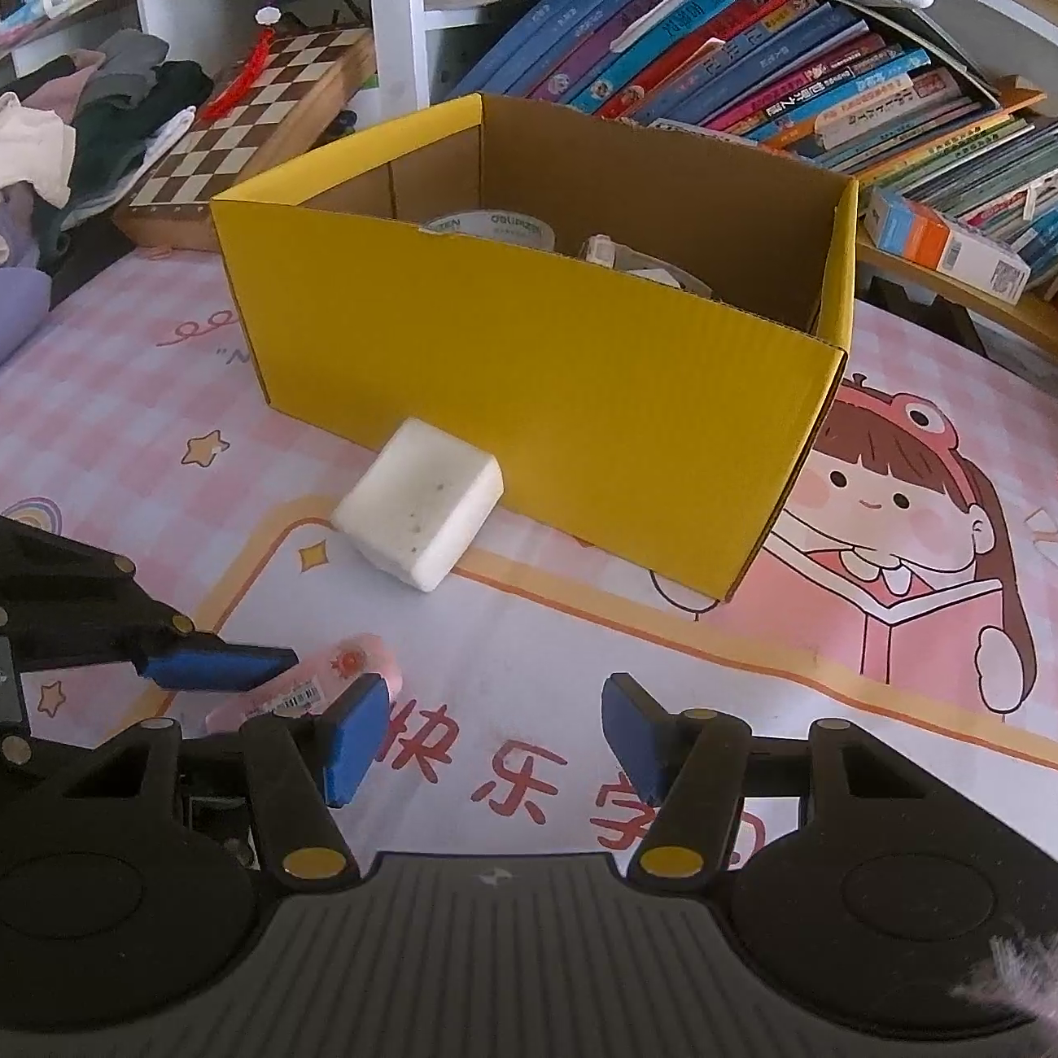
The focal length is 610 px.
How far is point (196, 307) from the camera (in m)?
0.368
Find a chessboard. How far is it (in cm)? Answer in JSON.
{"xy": [315, 72], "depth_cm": 40.6}
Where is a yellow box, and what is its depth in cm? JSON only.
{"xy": [649, 420], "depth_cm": 17.8}
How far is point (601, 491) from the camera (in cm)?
21.2
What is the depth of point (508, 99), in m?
0.304
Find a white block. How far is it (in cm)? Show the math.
Position in the image: (428, 494)
Edge pixels: (373, 564), (468, 443)
Size in pixels = sqrt((468 - 373)^2 + (564 - 443)^2) = 154 px
Physical size ≈ 5.5 cm
Depth = focal length * physical size / size in pixels = 610 * 5.5 / 154 = 21.8 cm
